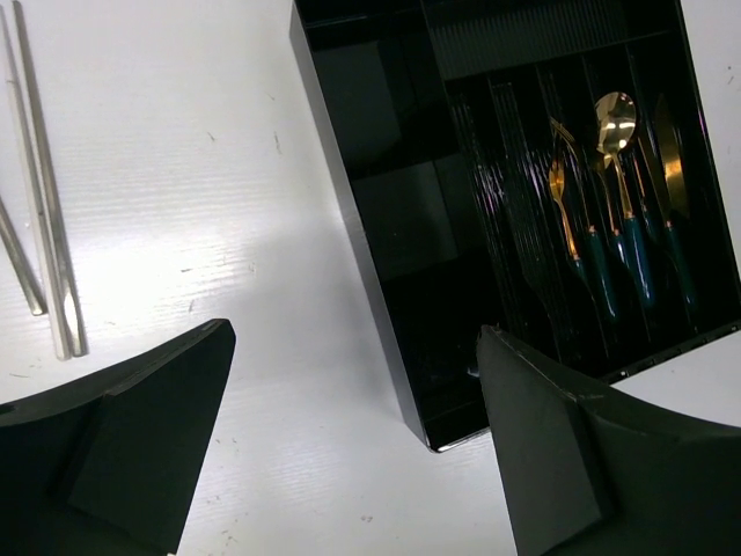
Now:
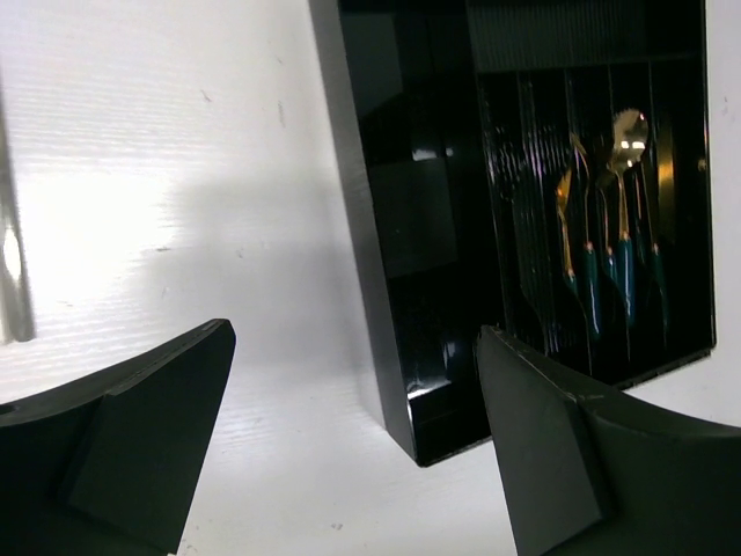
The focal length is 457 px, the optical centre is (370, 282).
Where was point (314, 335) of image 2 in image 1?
[326, 336]
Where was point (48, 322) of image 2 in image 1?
[98, 340]
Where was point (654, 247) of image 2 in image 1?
[667, 223]
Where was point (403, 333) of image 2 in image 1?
[411, 328]
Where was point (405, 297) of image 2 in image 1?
[409, 294]
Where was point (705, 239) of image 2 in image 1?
[716, 209]
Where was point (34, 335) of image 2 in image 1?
[87, 351]
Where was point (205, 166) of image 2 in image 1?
[216, 195]
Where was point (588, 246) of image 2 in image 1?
[590, 229]
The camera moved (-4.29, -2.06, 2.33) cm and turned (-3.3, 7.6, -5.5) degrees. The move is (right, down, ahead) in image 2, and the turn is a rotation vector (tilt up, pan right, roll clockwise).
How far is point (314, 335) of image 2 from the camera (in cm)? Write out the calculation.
In image 1: (326, 336)
Lens distortion: small
Without the rotation = (326, 336) rotated by (3.3, -7.6, 5.5) degrees = (260, 303)
Shift in x = 260 - 314 = -54 px
Pixels from centre = 260 - 370 = -110 px
Depth = (focal length * move right - pixels from centre * move ahead) / shift = (457 * (-4.29) - (-110) * 2.33) / (-54) = (-1960.53 - (-256.3)) / (-54) = -1704.23 / (-54) = 31.6 cm
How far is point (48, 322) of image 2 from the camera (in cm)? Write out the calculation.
In image 1: (98, 340)
Lens distortion: small
Without the rotation = (98, 340) rotated by (3.3, -7.6, 5.5) degrees = (6, 286)
Shift in x = 6 - 48 = -42 px
Pixels from centre = 6 - 370 = -364 px
Depth = (focal length * move right - pixels from centre * move ahead) / shift = (457 * (-4.29) - (-364) * 2.33) / (-42) = (-1960.53 - (-848.12)) / (-42) = -1112.41 / (-42) = 26.5 cm
